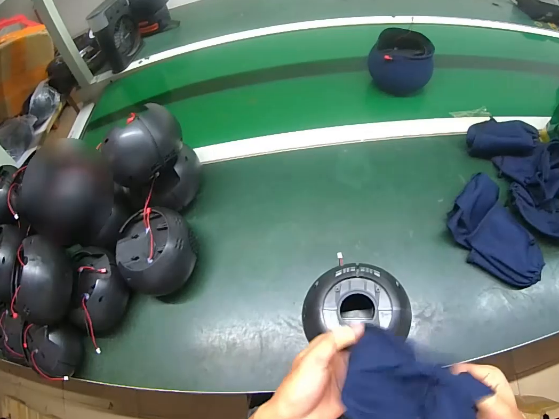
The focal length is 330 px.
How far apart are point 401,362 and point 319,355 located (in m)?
0.073

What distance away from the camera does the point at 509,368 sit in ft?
2.778

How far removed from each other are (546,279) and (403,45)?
1.728ft

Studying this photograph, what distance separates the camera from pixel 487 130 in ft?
1.555

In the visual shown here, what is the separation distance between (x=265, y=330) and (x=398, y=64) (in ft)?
1.693

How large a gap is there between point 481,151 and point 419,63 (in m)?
0.214

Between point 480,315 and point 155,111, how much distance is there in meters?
0.551

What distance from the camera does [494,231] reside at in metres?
0.394

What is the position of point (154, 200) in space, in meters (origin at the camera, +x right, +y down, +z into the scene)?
(-0.197, -0.014, 0.488)

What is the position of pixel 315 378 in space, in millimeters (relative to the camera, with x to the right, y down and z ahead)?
(27, 150, 262)

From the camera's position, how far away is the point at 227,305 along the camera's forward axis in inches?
18.39

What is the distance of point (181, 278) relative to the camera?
1.528 feet

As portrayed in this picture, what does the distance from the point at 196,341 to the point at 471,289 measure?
41.3 centimetres

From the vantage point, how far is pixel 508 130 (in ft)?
1.481

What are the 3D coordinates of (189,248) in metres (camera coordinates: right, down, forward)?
(-0.131, 0.055, 0.462)

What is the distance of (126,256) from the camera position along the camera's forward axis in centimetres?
45.5

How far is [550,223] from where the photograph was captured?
1.281 ft

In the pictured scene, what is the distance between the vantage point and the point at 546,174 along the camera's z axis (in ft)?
1.338
